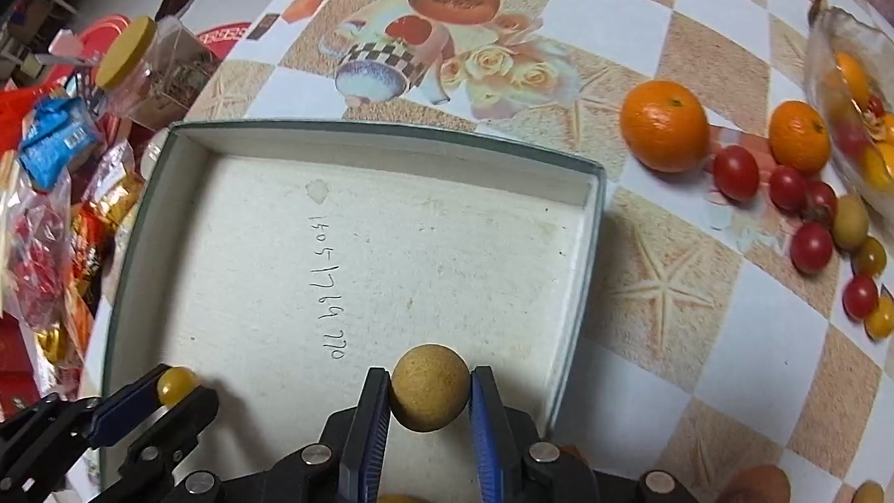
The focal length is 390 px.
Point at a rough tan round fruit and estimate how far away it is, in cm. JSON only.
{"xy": [431, 374], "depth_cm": 10.7}
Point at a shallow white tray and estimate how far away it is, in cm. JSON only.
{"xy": [456, 240], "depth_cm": 15.2}
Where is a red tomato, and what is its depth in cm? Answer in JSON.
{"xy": [737, 174], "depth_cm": 11.6}
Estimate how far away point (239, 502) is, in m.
0.064
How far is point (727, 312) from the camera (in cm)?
12.4
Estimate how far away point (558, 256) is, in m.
0.143
